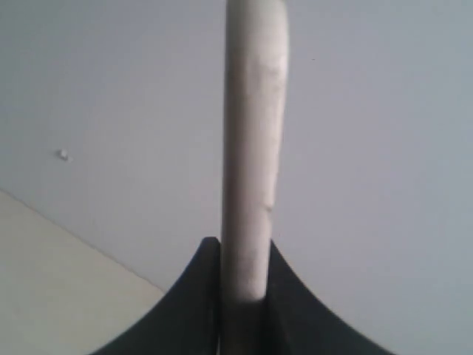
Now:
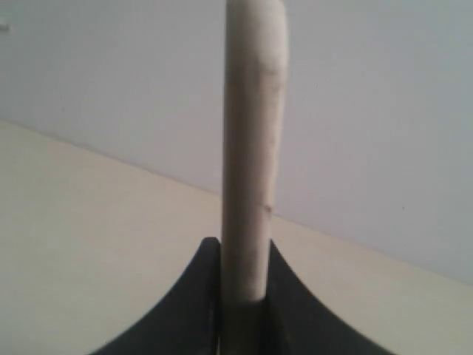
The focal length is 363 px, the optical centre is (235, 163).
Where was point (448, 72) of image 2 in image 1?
[386, 252]
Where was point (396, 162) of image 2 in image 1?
[350, 320]
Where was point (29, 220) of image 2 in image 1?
[34, 325]
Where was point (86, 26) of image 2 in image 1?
[113, 176]
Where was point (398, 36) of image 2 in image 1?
[339, 217]
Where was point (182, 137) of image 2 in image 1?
[173, 264]
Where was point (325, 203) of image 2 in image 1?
hidden
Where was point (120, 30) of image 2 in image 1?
[134, 182]
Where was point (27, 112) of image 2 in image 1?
[66, 227]
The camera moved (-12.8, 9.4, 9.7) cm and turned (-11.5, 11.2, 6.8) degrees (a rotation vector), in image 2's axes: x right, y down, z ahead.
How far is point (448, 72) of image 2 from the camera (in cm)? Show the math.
Match in image 1: (386, 252)
Lens distortion: small
With the camera's turn undone = (386, 252) rotated by (11.5, -11.2, -6.8) degrees = (310, 162)
Shift in x = 310 − 448 = -138 px
Pixels from centre = 310 − 235 = 75 px
Depth = (focal length × move right − pixels from centre × move ahead) ÷ shift = (363 × (-12.8) − 75 × 9.7) ÷ (-138) = (-4646.4 − 727.5) ÷ (-138) = -5373.9 ÷ (-138) = 38.9 cm
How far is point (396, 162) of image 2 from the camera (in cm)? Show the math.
Match in image 1: (350, 320)
Lens distortion: small
With the camera's turn undone = (350, 320) rotated by (11.5, -11.2, -6.8) degrees = (283, 226)
Shift in x = 283 − 396 = -113 px
Pixels from centre = 283 − 235 = 48 px
Depth = (focal length × move right − pixels from centre × move ahead) ÷ shift = (363 × (-12.8) − 48 × 9.7) ÷ (-113) = (-4646.4 − 465.6) ÷ (-113) = -5112 ÷ (-113) = 45.2 cm
